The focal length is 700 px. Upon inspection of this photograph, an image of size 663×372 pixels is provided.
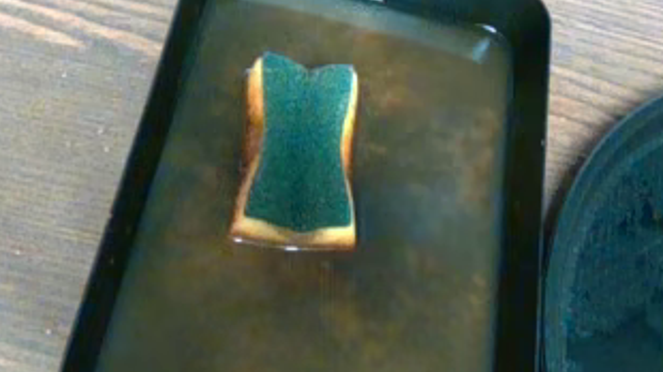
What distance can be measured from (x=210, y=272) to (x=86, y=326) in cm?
6.2

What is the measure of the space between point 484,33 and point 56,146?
238 mm

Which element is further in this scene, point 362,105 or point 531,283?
point 362,105

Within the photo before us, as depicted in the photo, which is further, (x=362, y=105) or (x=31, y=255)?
(x=362, y=105)

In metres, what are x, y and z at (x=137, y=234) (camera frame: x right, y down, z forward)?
(-0.088, 0.022, 0.314)

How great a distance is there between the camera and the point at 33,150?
328 millimetres

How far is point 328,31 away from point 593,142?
0.160 meters

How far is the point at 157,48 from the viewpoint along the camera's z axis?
36.6 cm

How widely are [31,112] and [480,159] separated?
0.226 metres

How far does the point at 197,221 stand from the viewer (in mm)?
323

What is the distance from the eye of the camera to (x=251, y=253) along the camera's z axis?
0.321 m

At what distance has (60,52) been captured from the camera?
0.354m

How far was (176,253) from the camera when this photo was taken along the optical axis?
31.4cm

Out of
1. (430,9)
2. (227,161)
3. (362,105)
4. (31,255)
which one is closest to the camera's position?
(31,255)

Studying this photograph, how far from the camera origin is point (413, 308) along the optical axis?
0.324 meters

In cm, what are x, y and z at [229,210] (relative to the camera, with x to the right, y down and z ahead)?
(-4.8, 1.2, 32.9)

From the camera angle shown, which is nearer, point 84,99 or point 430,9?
point 84,99

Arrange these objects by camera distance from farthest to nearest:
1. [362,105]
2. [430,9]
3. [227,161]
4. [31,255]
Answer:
1. [430,9]
2. [362,105]
3. [227,161]
4. [31,255]

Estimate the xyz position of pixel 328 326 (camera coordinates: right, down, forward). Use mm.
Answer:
(-2, 64, 313)

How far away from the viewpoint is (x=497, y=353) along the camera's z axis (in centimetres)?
31.9

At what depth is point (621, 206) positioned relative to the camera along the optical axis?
1.219 feet

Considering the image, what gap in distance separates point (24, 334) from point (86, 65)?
0.140 meters

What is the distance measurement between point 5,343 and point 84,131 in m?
0.107
